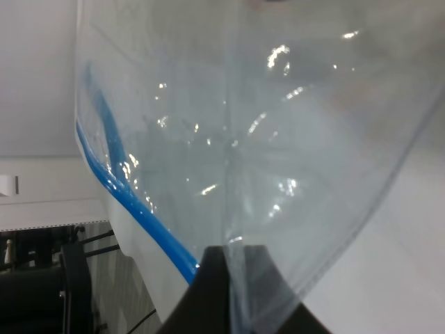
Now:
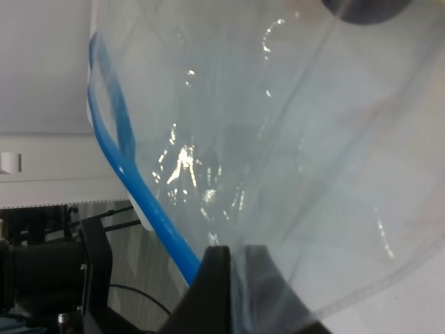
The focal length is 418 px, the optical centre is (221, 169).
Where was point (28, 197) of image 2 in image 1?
[25, 219]
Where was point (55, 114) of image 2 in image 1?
[44, 137]
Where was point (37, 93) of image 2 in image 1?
[25, 116]
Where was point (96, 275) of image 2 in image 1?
[73, 303]
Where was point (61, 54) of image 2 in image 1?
[48, 77]
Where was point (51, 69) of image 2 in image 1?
[39, 92]
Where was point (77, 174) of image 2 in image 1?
[75, 195]
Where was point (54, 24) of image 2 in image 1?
[40, 48]
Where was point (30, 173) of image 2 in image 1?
[27, 195]
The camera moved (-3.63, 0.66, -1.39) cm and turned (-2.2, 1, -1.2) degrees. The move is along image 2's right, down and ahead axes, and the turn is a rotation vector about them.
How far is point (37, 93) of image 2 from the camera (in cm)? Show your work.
Match in image 1: (25, 116)
Lens distortion: small
Without the rotation = (25, 116) rotated by (2.2, -1, 1.2) degrees = (16, 95)
Parallax in x = 16 - 37 = -21 px
Pixels from centre = 16 - 221 = -205 px
Depth = (focal length · move right - pixels from centre · move ahead) / parallax = (418 · (-3.63) - (-205) · (-1.39)) / (-21) = (-1517.34 - 284.95) / (-21) = -1802.29 / (-21) = 85.8 cm
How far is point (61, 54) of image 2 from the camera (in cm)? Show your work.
Match in image 1: (48, 77)
Lens distortion: small
Without the rotation = (48, 77) rotated by (2.2, -1, 1.2) degrees = (40, 56)
Parallax in x = 40 - 61 = -21 px
Pixels from centre = 40 - 221 = -181 px
Depth = (focal length · move right - pixels from centre · move ahead) / parallax = (418 · (-3.63) - (-181) · (-1.39)) / (-21) = (-1517.34 - 251.59) / (-21) = -1768.93 / (-21) = 84.2 cm
